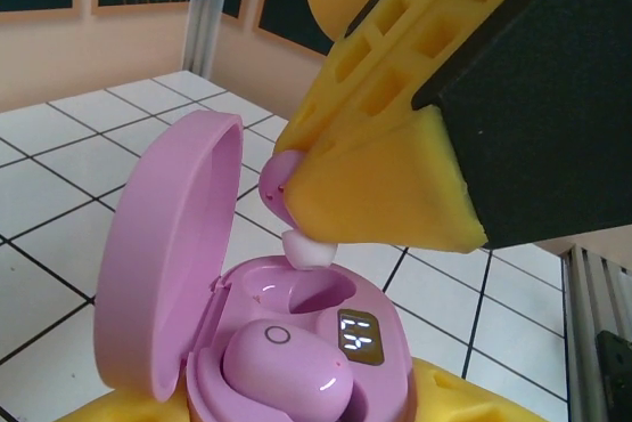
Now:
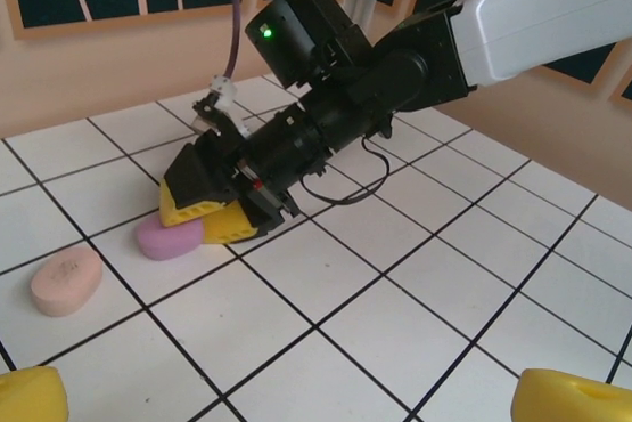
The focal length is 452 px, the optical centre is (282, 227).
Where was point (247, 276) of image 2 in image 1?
hidden
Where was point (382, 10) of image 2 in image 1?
[228, 23]
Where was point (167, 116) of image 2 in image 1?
out of view
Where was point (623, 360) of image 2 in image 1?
[475, 348]
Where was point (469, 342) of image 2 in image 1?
hidden
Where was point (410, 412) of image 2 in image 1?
out of view
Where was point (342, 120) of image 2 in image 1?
hidden
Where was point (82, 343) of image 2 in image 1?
out of view
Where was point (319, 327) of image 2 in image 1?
hidden
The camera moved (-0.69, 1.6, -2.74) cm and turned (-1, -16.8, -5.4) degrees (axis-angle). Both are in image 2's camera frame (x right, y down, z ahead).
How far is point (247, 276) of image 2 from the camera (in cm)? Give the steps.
Same point in image 1: hidden, so can't triangulate
Estimated depth ~ 41.0 cm
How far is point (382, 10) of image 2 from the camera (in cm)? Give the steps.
Same point in image 1: (228, 23)
Lens distortion: small
With the camera's turn undone = (228, 23) rotated by (1, 16.8, 5.4) degrees = (382, 12)
Parallax in y = 12 - 10 = 2 px, too small to triangulate
Estimated depth ~ 81.8 cm
